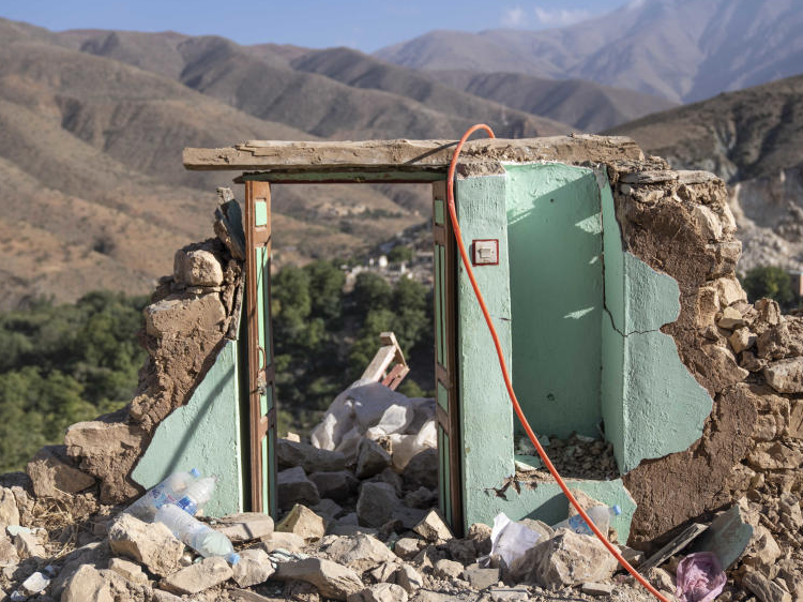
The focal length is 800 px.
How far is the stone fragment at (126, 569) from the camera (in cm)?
429.3
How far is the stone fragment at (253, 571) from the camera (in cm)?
436.3
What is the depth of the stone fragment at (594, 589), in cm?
420.7
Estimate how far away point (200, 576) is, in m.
4.30
